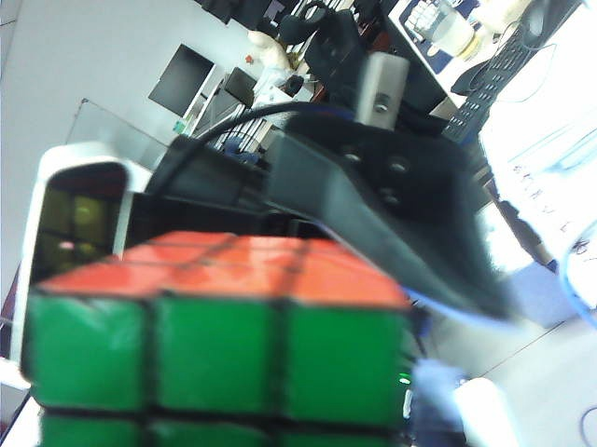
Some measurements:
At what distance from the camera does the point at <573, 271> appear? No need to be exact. Approximately 0.51 m.
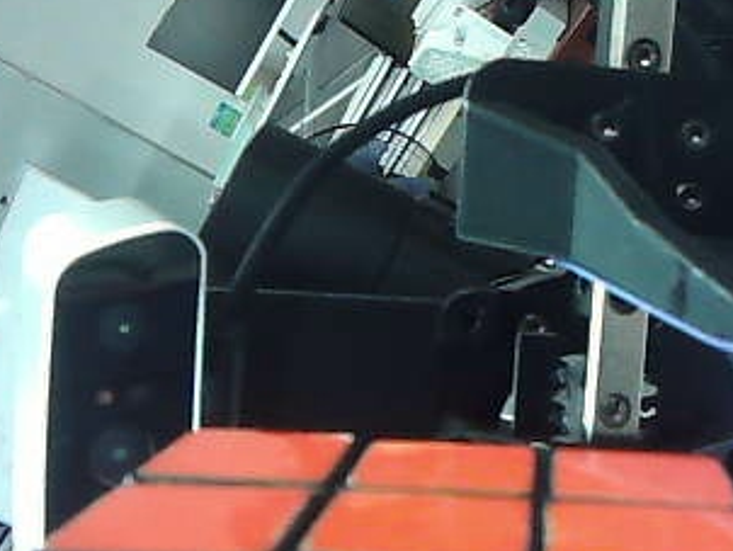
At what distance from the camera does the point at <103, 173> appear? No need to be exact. Approximately 3.75 m.
